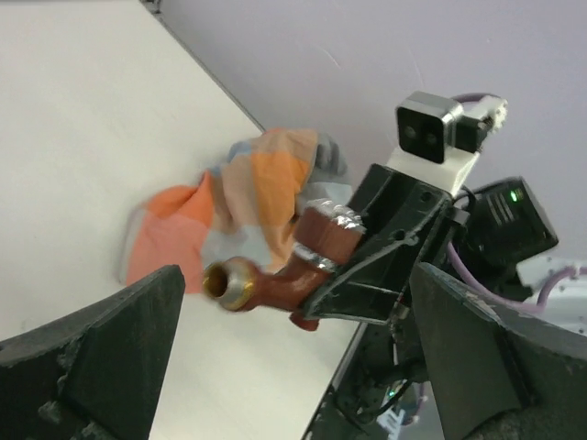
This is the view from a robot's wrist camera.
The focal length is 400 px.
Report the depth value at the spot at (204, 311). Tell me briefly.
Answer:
Looks like 491 mm.
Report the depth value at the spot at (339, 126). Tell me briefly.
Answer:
Looks like 779 mm.
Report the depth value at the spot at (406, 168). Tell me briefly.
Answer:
Looks like 301 mm.
